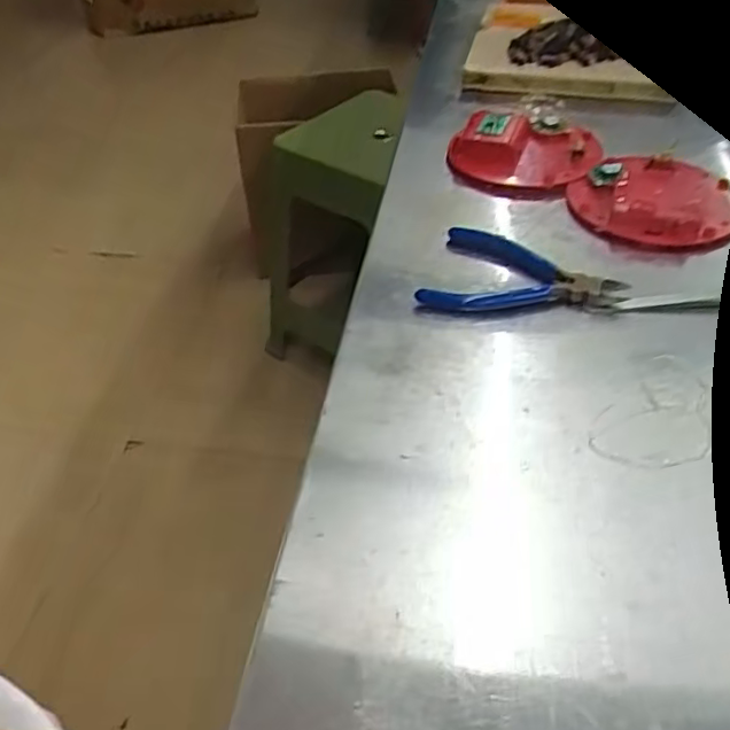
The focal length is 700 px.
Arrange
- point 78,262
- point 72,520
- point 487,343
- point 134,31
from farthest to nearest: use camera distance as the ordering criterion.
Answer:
1. point 134,31
2. point 78,262
3. point 72,520
4. point 487,343

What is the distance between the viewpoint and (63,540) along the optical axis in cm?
113.4

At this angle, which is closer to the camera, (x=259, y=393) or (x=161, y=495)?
(x=161, y=495)

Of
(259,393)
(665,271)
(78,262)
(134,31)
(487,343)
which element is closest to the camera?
(487,343)

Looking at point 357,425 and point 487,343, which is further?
point 487,343

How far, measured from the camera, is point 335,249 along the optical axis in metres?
1.28

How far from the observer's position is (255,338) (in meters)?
1.47

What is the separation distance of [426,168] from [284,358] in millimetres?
860

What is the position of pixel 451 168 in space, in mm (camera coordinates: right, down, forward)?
(69, -157, 561)

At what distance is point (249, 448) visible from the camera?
1.28 meters

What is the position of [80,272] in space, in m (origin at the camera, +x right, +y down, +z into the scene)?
(-0.671, -0.218, 1.665)

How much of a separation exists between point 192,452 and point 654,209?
3.210ft

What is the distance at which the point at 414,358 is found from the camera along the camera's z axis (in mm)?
404

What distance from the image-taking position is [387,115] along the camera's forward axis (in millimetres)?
1101

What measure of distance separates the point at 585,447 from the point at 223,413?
3.608 ft

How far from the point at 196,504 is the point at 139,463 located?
0.14m

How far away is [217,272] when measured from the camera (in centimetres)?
160.5

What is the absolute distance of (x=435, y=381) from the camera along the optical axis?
0.39 m

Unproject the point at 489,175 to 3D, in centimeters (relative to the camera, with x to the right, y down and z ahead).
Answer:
(9.8, -14.9, 55.4)

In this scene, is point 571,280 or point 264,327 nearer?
point 571,280

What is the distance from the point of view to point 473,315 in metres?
0.43

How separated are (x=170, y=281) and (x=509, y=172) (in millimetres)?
1239

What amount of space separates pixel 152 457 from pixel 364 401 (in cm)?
95.2
